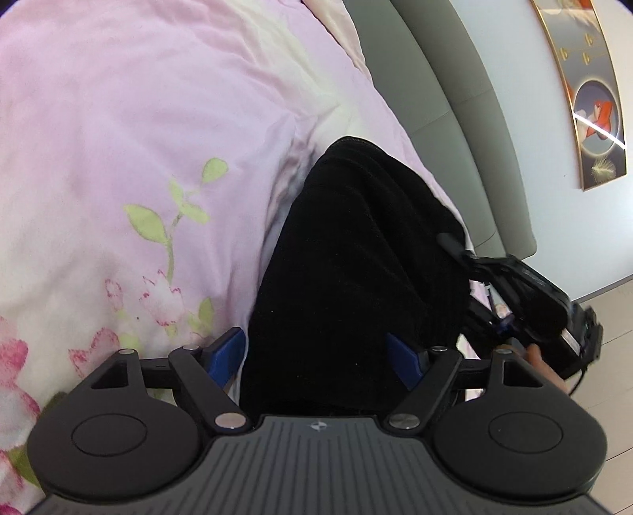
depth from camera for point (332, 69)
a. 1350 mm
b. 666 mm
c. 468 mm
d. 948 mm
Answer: c
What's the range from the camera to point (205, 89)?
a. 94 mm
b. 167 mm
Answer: b
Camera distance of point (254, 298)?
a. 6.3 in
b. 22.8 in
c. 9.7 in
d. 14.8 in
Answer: a
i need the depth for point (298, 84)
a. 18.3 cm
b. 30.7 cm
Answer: b
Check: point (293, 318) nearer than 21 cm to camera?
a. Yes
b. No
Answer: a
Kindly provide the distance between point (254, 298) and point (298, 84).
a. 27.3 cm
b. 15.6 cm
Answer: a
